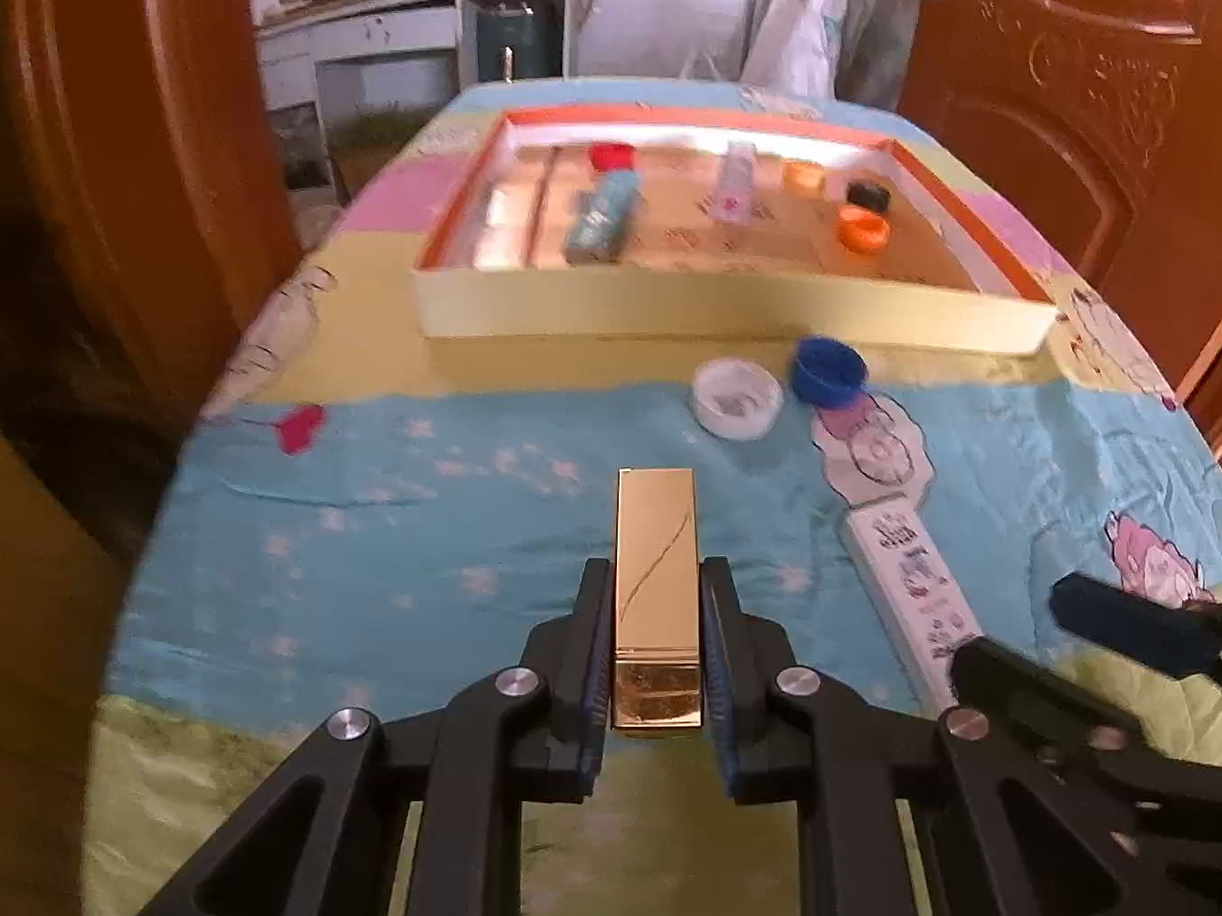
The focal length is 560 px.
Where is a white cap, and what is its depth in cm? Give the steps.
Location: (737, 397)
Edges: (692, 399), (782, 399)
Apparent size = 782 − 692 = 90 px
True size ≈ 3.3 cm
Depth = focal length × true size / apparent size = 560 × 3.3 / 90 = 20.5 cm
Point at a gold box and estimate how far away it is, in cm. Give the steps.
Location: (657, 560)
Edges: (615, 600), (697, 600)
Apparent size = 697 − 615 = 82 px
True size ≈ 1.7 cm
Depth = focal length × true size / apparent size = 560 × 1.7 / 82 = 11.6 cm
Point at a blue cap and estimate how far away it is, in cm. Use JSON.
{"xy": [828, 373], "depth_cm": 21.0}
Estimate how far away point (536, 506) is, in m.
0.17
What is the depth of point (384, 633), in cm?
13.4
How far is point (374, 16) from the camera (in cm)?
111.8
